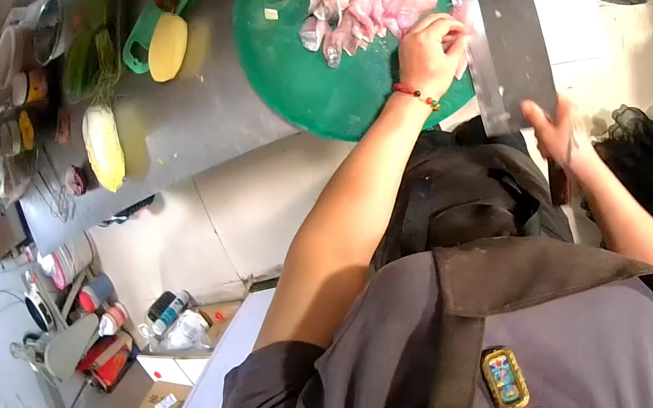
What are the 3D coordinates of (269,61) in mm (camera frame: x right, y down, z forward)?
(-97, -211, 487)

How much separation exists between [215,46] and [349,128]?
30.7 centimetres

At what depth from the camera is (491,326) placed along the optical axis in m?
0.166

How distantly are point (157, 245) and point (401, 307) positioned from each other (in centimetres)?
203.8

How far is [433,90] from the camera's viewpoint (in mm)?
373

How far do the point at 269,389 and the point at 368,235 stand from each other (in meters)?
0.192

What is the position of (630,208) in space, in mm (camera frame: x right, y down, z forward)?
(319, 4, 258)

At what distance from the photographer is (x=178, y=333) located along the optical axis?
5.727 ft

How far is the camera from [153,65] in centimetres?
53.1

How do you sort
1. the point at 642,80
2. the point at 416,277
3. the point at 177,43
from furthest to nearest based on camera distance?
the point at 642,80
the point at 177,43
the point at 416,277

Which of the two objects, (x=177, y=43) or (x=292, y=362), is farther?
(x=177, y=43)

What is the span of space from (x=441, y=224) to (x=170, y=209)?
67.72 inches

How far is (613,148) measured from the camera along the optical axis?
888mm

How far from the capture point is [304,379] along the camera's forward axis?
7.69 inches

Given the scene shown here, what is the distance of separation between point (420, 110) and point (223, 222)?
150.8 cm

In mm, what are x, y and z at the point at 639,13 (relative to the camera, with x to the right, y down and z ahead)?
(1336, -921, 875)

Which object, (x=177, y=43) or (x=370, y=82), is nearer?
(x=370, y=82)

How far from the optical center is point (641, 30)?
91.1cm

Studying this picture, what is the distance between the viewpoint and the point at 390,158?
0.364 meters

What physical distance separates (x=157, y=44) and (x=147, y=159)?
0.257 meters

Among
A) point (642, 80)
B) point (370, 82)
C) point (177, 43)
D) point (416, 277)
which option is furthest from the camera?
point (642, 80)

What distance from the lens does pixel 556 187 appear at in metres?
0.398
